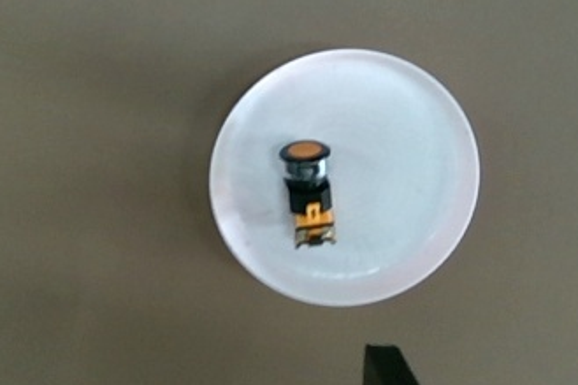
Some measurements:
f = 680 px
> Could you tell me the side and height adjustment to line the gripper up with the plate at pixel (406, 141) (m)? Roughly is fine.
right 0.15 m, up 0.00 m
> How far in the gripper's pointing direction does the plate at pixel (406, 141) lie beyond the fingertips (m)? Roughly is fine.
0.32 m
